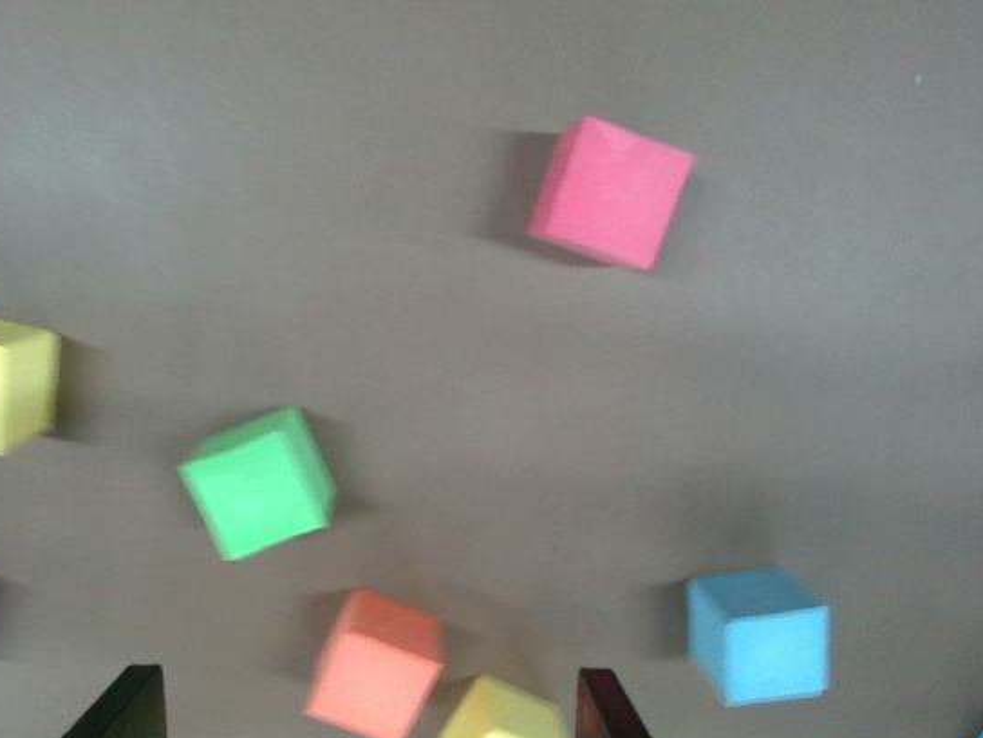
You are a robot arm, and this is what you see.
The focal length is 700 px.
> In the image, to move the orange block @ (382, 659) to the green block @ (257, 480), is the direction down or up?
a. down b. up
b
> Left or right: in which direction does the green block @ (257, 480) need to move to be horizontally centred, with the camera kept still?
a. right b. left
a
> Is advancing the gripper 10 cm enough to take its fingertips past the orange block @ (382, 659)?
a. Yes b. No
b
